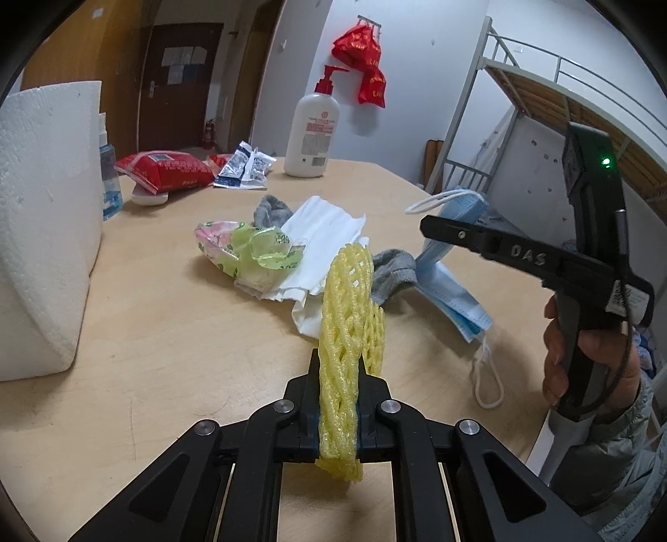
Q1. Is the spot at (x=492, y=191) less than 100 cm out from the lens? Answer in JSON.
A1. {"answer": false}

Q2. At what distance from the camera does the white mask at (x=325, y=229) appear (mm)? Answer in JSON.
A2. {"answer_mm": 217}

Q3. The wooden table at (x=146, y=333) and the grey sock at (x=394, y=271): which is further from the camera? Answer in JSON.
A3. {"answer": "grey sock"}

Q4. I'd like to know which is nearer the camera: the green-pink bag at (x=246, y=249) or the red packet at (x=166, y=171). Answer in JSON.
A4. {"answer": "green-pink bag"}

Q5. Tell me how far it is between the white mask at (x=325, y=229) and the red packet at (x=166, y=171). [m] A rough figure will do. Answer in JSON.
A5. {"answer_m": 0.20}

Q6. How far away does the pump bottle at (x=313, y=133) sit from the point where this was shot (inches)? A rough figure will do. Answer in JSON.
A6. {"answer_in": 14}

